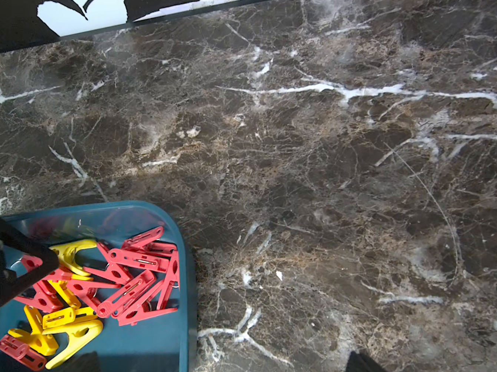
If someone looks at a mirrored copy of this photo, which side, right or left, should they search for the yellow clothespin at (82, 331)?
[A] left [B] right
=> [B] right
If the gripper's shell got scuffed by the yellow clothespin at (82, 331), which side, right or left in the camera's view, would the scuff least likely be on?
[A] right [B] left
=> [A] right
